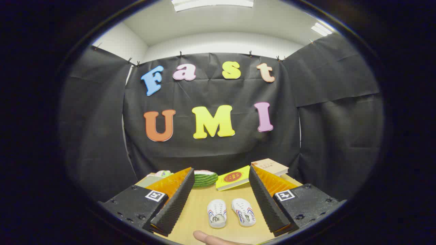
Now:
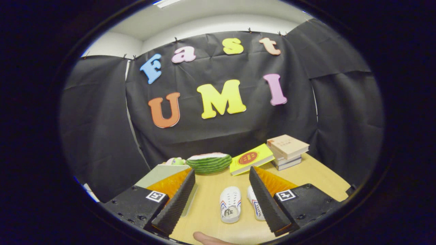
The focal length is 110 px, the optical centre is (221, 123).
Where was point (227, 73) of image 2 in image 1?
[222, 97]
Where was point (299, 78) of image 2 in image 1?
[288, 105]
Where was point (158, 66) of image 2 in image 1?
[159, 79]
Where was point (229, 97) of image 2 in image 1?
[221, 121]
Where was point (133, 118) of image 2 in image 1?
[126, 126]
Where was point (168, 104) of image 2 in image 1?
[163, 119]
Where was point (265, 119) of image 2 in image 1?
[251, 143]
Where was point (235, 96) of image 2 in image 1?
[226, 121]
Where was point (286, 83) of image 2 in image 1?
[275, 111]
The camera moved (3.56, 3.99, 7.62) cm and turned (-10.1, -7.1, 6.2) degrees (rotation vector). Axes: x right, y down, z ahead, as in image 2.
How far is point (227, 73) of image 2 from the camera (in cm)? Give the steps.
In image 1: (222, 97)
Lens distortion: too large to triangulate
Depth by eye: about 76.9 cm
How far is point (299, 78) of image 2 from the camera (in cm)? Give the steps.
In image 1: (288, 105)
Lens distortion: too large to triangulate
Depth by eye: about 70.8 cm
